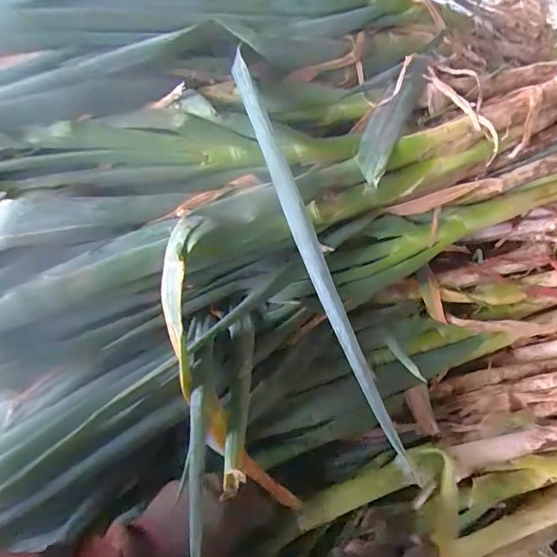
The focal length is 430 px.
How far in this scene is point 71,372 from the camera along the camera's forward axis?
42.8cm

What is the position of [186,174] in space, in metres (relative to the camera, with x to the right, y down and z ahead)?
(-0.085, -0.099, 0.427)

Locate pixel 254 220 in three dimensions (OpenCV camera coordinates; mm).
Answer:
(-20, -51, 384)

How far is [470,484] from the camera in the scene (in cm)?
43.4

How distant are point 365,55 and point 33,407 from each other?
1.608 ft

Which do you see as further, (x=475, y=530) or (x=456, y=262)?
(x=456, y=262)

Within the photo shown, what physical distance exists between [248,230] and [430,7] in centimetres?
36.4

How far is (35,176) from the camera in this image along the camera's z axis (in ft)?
1.304

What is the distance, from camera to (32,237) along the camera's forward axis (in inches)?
14.76

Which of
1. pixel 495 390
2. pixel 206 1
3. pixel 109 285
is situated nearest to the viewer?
pixel 109 285

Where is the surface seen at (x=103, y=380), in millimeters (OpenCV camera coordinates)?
(-165, 98, 437)

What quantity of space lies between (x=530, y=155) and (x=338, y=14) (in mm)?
259

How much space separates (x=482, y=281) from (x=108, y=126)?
42.5 cm

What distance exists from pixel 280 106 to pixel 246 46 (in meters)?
0.066

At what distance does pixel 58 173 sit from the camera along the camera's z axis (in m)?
0.400

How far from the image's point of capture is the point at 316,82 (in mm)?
448

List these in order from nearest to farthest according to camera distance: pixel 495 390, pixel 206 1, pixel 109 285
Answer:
pixel 109 285, pixel 206 1, pixel 495 390

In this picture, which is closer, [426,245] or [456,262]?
[426,245]

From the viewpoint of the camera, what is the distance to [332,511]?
0.417 meters

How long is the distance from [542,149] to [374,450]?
1.261 ft

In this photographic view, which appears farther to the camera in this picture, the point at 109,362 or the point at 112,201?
the point at 109,362

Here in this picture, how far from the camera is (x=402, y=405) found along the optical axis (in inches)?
18.63

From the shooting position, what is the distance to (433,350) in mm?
492
